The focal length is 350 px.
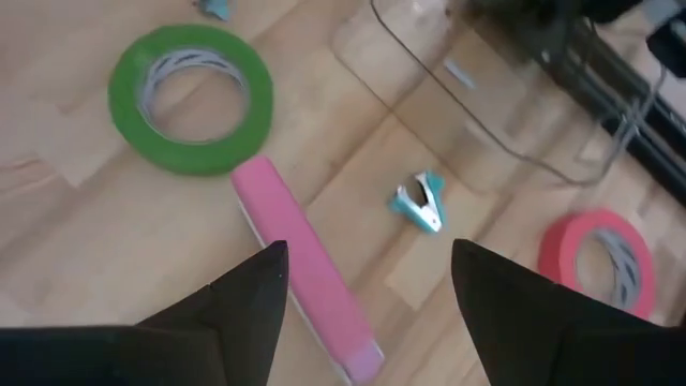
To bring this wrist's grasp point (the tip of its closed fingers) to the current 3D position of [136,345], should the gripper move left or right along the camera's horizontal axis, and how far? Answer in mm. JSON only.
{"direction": "left", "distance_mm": 32}

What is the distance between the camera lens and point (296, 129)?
1.013 feet

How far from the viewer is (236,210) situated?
284 mm

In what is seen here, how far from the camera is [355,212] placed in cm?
30.8

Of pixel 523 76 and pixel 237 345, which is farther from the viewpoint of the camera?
pixel 523 76

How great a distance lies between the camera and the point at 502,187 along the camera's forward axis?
0.35 m

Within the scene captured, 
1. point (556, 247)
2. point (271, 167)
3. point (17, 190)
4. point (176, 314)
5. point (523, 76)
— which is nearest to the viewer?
point (176, 314)

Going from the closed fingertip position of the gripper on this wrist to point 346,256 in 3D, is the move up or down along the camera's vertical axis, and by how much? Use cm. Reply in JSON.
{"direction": "down", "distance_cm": 3.4}

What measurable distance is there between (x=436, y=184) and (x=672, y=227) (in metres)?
0.32

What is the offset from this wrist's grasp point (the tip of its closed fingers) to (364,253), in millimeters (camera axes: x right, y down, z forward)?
(12, 32, 195)

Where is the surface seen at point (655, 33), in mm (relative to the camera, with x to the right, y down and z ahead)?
(177, -90, 193)

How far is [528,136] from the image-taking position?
37.0 cm

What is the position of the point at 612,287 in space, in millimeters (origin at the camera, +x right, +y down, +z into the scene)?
(286, 97, 359)

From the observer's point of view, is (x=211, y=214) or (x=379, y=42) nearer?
(x=211, y=214)

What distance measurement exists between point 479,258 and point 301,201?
0.726 feet

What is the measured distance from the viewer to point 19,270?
241mm

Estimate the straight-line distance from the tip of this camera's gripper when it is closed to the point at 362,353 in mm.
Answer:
159

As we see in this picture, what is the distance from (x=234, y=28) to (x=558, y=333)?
0.33 m

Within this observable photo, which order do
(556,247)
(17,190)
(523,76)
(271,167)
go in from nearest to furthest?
(271,167)
(17,190)
(556,247)
(523,76)

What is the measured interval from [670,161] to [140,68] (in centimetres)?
55.1

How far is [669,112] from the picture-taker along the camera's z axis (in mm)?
407

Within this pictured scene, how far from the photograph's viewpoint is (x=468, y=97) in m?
0.36

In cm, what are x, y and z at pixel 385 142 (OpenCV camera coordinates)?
(4.3, -5.0, 32.8)

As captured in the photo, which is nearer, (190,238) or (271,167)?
(271,167)

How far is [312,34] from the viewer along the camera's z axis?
329 mm

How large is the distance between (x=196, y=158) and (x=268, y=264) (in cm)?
20.3
